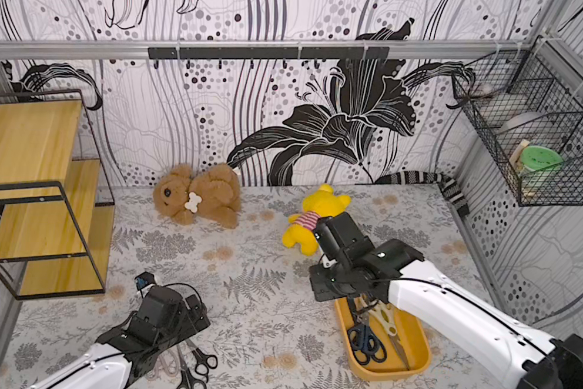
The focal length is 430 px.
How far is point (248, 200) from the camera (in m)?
1.211
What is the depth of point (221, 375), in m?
0.894
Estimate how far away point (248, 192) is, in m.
1.238
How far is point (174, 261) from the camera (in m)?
1.081
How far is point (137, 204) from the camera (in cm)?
120.1
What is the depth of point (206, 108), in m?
1.080
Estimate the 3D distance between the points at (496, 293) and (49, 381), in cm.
103.0
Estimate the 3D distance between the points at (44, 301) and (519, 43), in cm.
121.1
